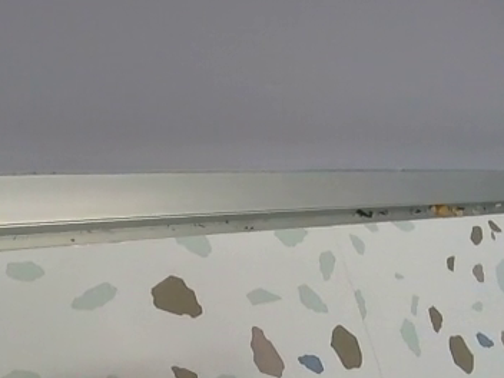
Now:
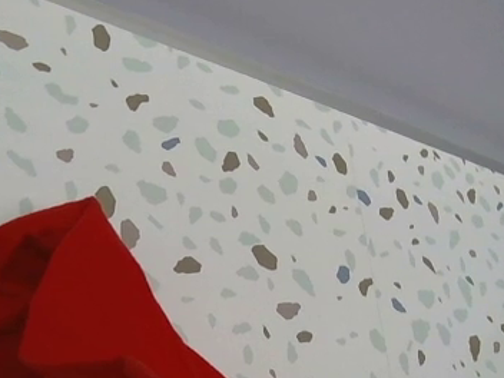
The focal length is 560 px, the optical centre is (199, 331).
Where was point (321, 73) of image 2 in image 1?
[279, 155]
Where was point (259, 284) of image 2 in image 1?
out of view
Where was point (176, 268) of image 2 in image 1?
out of view
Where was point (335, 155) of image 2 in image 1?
[335, 333]
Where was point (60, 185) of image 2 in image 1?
out of view
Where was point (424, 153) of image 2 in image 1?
[477, 235]
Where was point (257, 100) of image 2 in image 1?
[160, 293]
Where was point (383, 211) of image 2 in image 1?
out of view
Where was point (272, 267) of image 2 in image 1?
out of view
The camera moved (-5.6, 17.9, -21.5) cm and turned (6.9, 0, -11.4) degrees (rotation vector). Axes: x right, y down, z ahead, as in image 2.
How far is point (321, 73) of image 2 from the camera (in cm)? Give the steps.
Match in image 1: (279, 155)
Lens distortion: small
Without the rotation = (279, 155) rotated by (-6.9, 0, 11.4) degrees = (302, 245)
Disparity in y = 245 − 73 = 172 px
Pixels from centre = 245 − 331 = -86 px
Depth = (focal length × move down − pixels from centre × move ahead) ÷ disparity = (560 × 17.9 − (-86) × (-21.5)) ÷ 172 = (10024 − 1849) ÷ 172 = 8175 ÷ 172 = 47.5 cm
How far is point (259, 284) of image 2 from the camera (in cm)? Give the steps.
Match in image 1: out of view, so can't triangulate
Depth ≈ 36.0 cm
